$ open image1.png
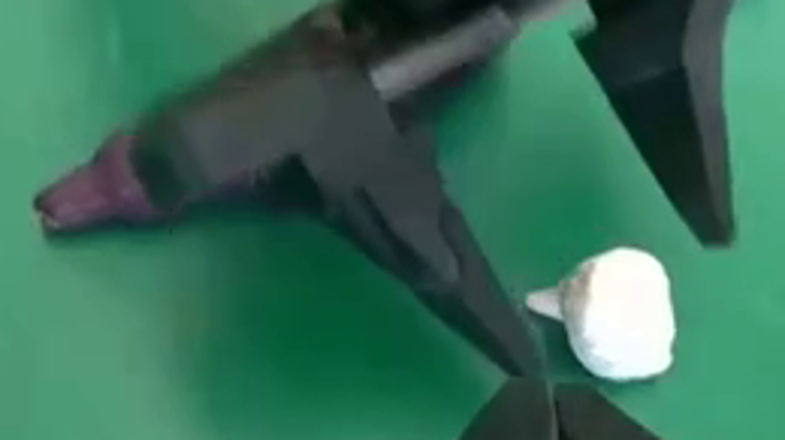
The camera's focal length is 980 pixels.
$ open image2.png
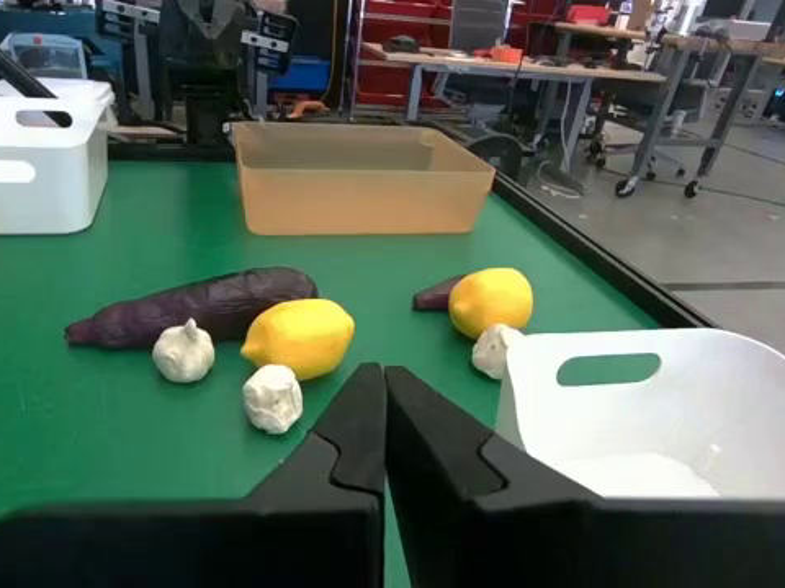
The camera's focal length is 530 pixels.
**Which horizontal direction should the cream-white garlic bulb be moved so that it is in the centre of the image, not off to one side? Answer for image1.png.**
left

